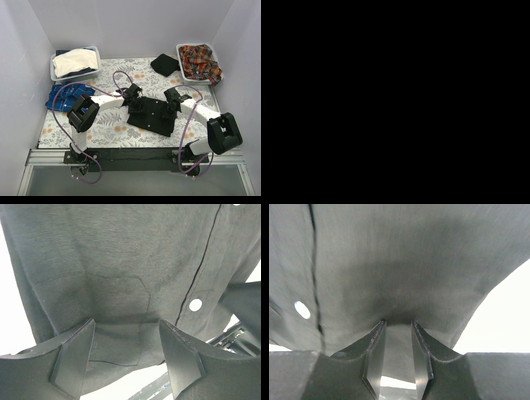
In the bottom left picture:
From the hand's current position, the button @ (195, 305) is to the right.
The button @ (195, 305) lies ahead of the gripper tips, along the gripper axis, by 3 cm.
